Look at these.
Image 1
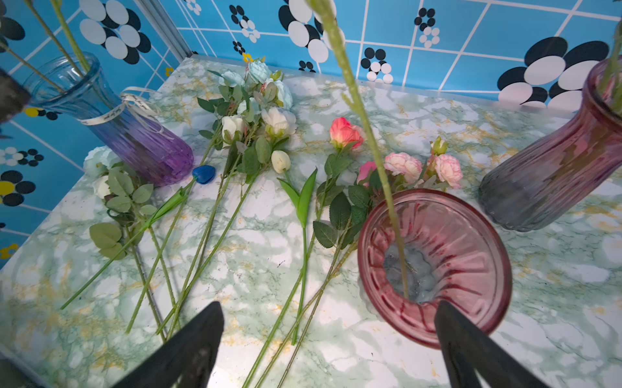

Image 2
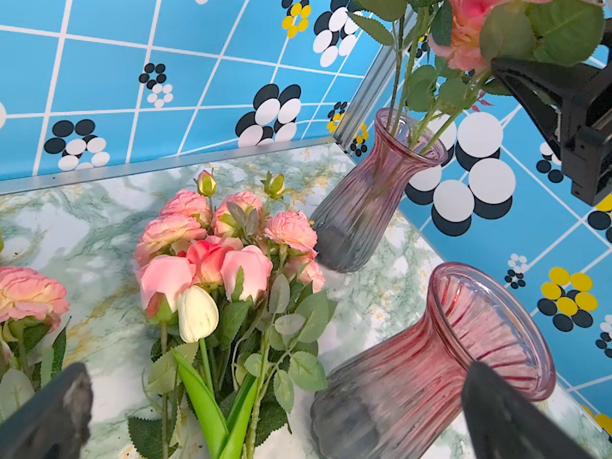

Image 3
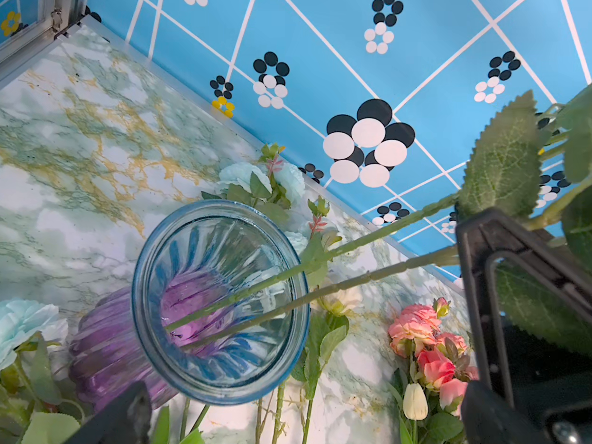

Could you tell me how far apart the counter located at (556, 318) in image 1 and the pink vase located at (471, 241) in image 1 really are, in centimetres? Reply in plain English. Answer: 28.2 centimeters
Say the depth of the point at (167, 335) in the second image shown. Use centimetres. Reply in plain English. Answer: About 37.5 centimeters.
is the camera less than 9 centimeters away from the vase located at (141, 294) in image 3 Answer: No.
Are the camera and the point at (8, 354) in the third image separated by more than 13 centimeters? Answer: Yes.
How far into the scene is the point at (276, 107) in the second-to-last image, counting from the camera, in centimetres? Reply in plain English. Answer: I'd say 70.2 centimeters.
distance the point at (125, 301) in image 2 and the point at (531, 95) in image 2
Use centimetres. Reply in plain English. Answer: It comes to 40.6 centimeters.
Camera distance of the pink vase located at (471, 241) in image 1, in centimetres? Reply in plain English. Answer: Depth: 16.0 centimeters.
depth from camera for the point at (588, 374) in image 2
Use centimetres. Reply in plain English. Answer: Estimated at 70.4 centimeters.
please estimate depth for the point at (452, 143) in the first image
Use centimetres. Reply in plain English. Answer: The camera is 43.8 centimeters from the point at (452, 143) in the first image.
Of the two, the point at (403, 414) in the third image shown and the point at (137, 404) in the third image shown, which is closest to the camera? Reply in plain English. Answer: Closer: the point at (137, 404) in the third image shown
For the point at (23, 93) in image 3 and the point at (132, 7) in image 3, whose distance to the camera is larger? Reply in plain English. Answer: The point at (132, 7) in image 3 is further.
